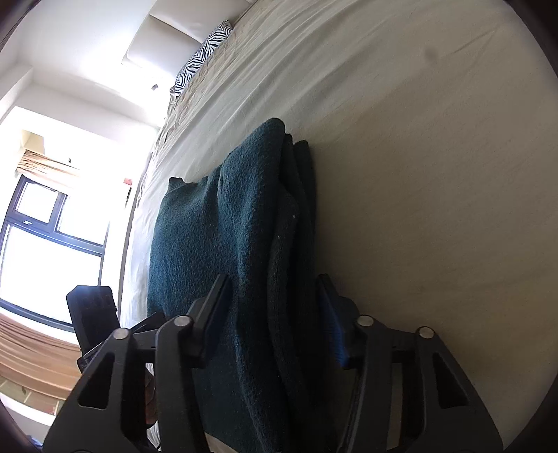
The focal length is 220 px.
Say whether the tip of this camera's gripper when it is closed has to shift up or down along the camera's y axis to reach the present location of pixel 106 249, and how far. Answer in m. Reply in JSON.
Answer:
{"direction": "down", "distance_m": 0.248}

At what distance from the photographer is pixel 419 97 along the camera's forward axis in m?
0.096

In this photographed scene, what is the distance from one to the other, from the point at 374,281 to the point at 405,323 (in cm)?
2.7

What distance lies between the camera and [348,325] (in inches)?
2.79

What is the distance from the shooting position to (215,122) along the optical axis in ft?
1.177

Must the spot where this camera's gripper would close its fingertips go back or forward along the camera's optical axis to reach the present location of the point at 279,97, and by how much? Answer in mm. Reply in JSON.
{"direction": "forward", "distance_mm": 85}

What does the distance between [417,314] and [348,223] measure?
63 mm

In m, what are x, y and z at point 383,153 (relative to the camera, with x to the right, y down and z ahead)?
(0.066, -0.042, 0.111)

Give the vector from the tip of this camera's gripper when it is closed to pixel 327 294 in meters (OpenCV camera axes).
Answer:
(0.024, -0.004, -0.036)

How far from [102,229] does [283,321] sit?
2836 mm

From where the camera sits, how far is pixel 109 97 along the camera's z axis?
141.3 cm

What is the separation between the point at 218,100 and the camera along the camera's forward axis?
402mm

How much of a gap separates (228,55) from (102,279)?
245.1 cm

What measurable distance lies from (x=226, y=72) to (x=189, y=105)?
0.337 m

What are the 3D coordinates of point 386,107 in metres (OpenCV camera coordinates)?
(0.076, -0.078, 0.114)

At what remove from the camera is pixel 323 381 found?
96 millimetres

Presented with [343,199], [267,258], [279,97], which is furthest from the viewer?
[279,97]

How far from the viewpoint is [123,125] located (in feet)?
5.377

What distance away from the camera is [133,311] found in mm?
489

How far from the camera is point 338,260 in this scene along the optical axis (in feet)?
0.379

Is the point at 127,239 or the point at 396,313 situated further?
the point at 127,239

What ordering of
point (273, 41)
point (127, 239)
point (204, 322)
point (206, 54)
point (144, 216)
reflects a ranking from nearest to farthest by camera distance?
point (204, 322)
point (273, 41)
point (144, 216)
point (206, 54)
point (127, 239)

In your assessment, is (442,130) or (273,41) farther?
(273,41)

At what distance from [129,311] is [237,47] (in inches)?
36.90

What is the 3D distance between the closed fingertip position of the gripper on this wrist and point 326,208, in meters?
0.057

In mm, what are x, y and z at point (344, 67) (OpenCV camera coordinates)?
(66, -145, 151)

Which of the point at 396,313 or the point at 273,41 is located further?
the point at 273,41
